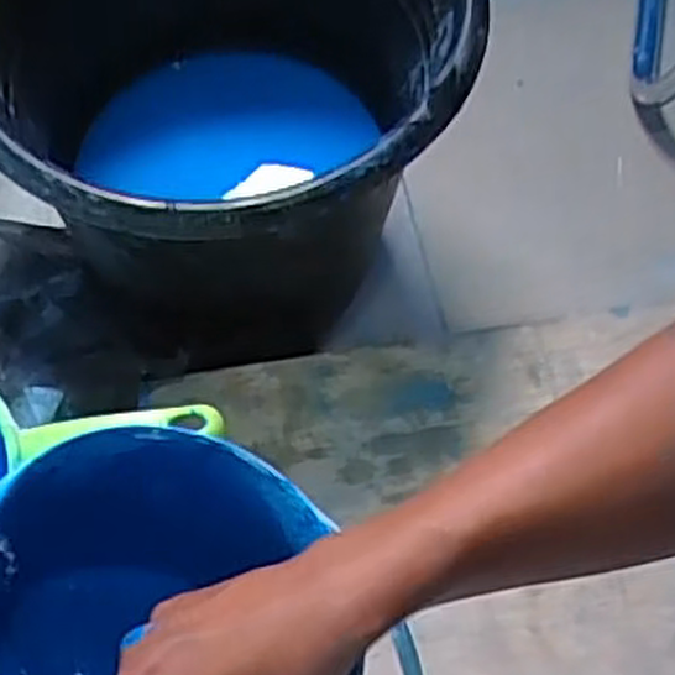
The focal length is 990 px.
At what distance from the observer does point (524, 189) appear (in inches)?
33.85

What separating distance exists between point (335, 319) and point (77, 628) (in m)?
0.326

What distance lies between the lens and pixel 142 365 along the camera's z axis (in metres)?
0.646

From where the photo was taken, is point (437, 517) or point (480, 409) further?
point (480, 409)

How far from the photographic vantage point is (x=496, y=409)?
26.84 inches

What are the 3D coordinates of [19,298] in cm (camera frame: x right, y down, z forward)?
(-22.4, -2.7, 69.0)

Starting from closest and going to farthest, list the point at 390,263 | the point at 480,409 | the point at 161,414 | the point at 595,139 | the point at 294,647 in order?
1. the point at 294,647
2. the point at 161,414
3. the point at 480,409
4. the point at 390,263
5. the point at 595,139

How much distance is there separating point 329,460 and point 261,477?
190 mm

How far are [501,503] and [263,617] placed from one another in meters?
0.104

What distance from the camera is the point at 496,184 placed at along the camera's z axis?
33.81 inches

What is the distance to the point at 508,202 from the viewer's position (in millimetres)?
853

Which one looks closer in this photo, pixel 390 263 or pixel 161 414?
pixel 161 414

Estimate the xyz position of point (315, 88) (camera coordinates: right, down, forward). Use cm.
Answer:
(-1.9, -19.1, 81.0)

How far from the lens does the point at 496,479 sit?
40.2cm

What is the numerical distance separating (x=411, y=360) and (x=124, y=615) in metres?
0.265

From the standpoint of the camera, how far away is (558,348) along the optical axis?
0.697m

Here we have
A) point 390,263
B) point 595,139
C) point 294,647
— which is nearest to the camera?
point 294,647

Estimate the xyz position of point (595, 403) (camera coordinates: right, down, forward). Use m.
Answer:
(0.105, 0.028, 0.415)

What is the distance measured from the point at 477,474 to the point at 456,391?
0.900 feet

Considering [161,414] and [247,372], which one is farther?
[247,372]

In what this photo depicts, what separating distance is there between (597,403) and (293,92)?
0.468m

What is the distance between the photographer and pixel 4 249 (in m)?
0.748

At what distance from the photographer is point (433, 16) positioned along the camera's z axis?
680 mm
